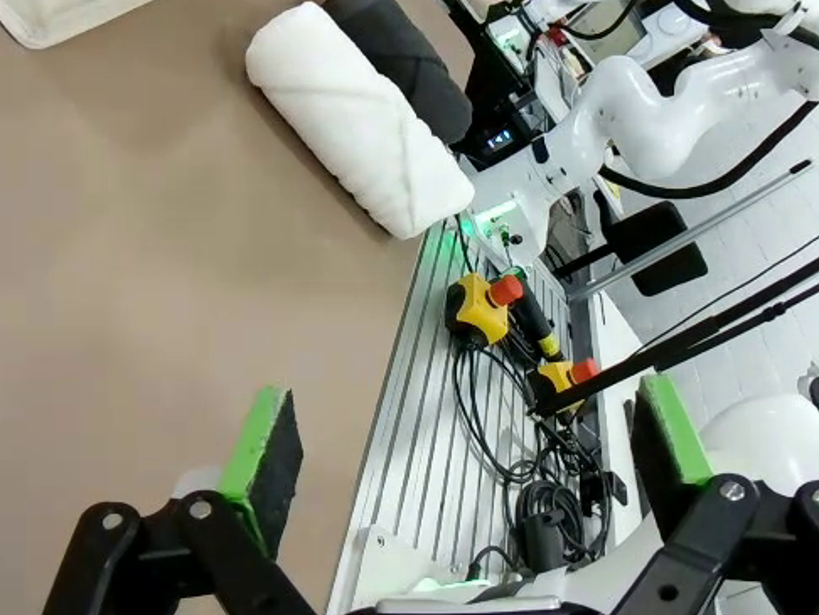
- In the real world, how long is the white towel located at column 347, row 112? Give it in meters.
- Around 0.21 m
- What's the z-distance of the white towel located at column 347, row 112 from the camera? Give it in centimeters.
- Around 46 cm
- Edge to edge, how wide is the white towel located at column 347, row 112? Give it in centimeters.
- Around 8 cm
